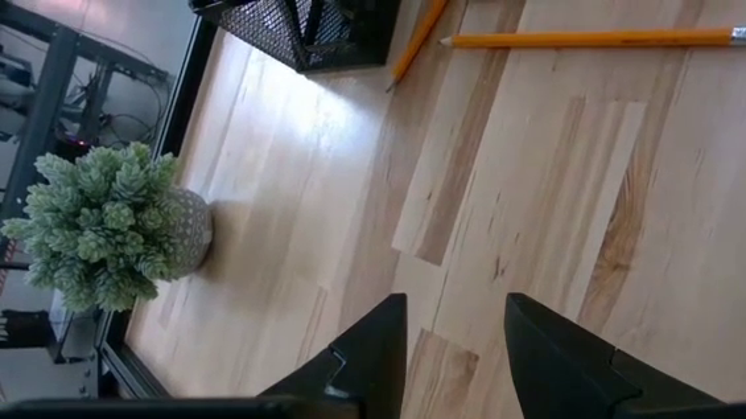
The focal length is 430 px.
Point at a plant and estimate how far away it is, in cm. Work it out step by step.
Location: (112, 225)
Edges: (95, 148), (118, 310)
Size in pixels = sqrt((118 - 95)^2 + (310 - 148)^2) = 164 px
Real size: about 13.7 cm
Depth = focal length * real size / size in pixels = 430 * 13.7 / 164 = 35.9 cm
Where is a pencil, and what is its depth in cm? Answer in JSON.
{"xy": [614, 38], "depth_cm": 21.8}
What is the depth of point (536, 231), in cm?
22.9
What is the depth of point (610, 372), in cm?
6.6
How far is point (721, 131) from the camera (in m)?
0.186
